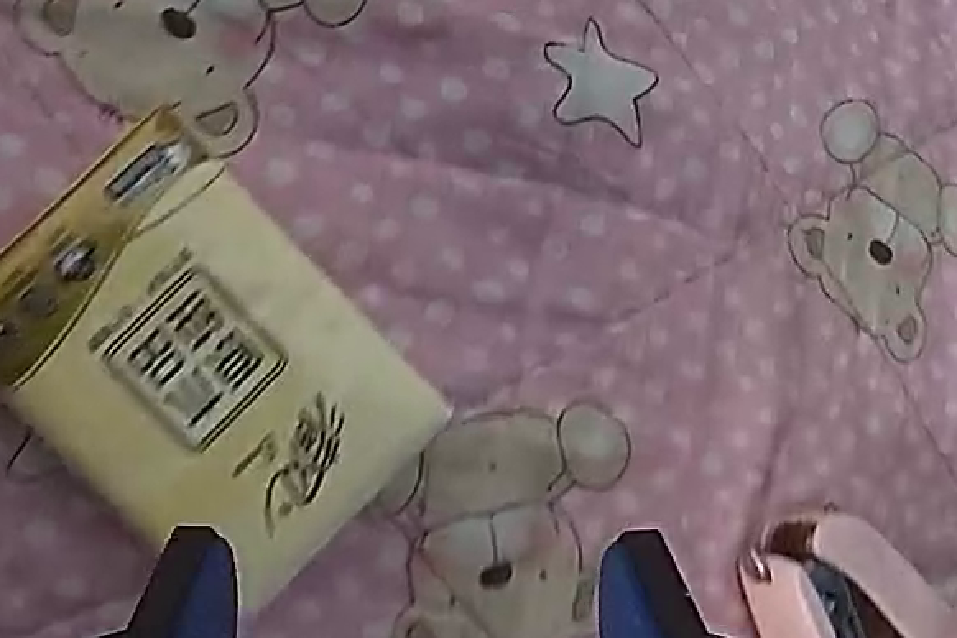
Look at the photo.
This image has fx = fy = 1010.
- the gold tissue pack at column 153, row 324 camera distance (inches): 6.3
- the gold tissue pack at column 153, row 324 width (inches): 2.8
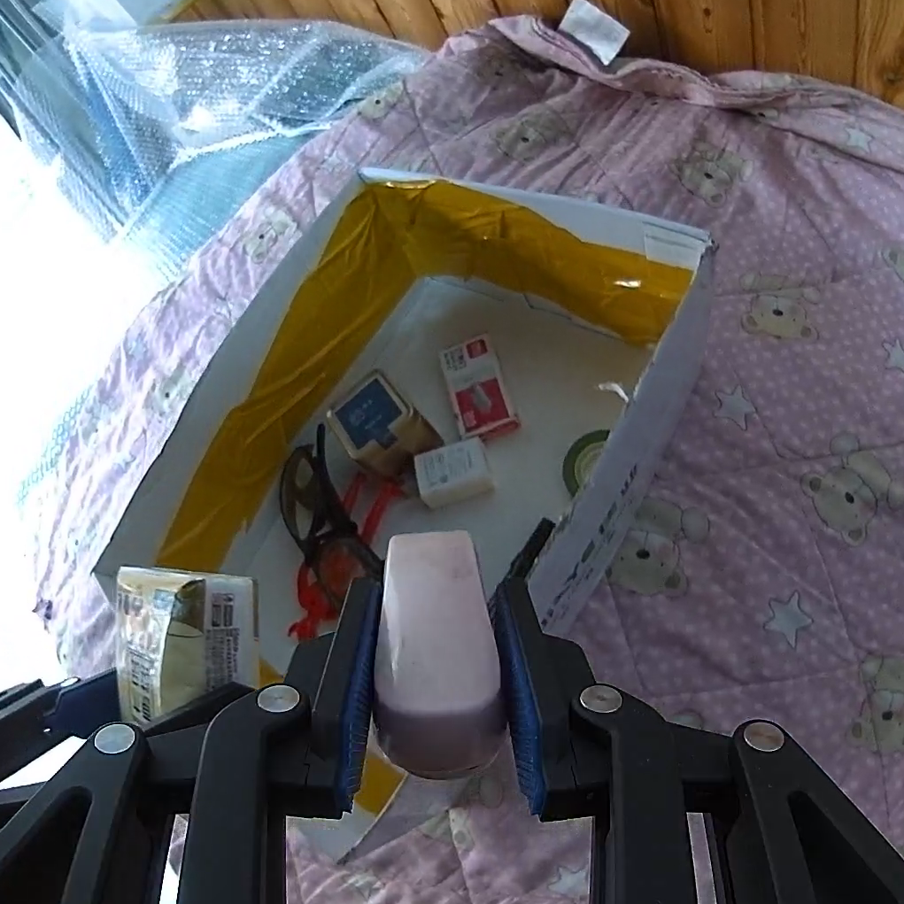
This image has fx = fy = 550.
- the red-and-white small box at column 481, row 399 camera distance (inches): 13.4
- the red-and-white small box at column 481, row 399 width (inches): 1.4
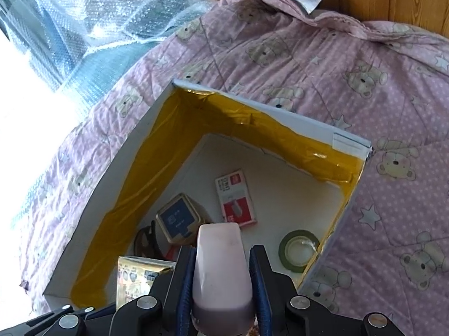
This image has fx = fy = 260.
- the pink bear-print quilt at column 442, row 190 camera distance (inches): 9.1
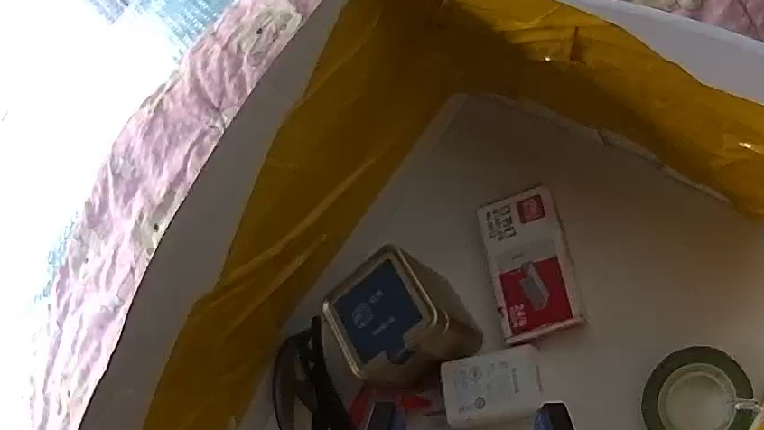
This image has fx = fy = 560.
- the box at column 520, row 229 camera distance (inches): 10.3
